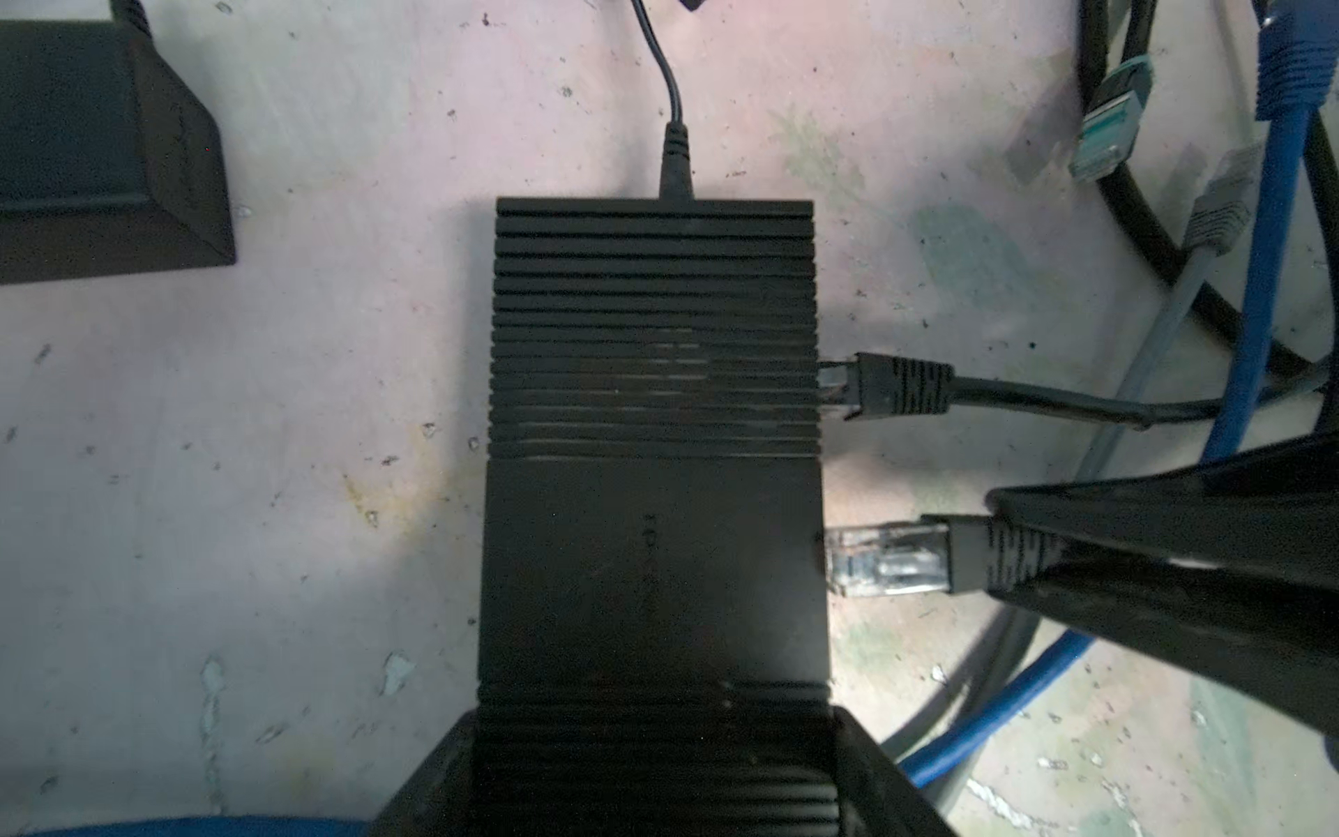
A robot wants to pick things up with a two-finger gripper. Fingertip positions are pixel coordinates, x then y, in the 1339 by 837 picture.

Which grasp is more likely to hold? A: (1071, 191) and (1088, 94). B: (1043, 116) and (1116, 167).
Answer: B

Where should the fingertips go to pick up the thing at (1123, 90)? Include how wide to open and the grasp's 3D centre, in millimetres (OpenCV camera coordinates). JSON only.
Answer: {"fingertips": [[1030, 84], [1134, 200]], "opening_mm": 52, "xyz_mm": [144, -98, 157]}

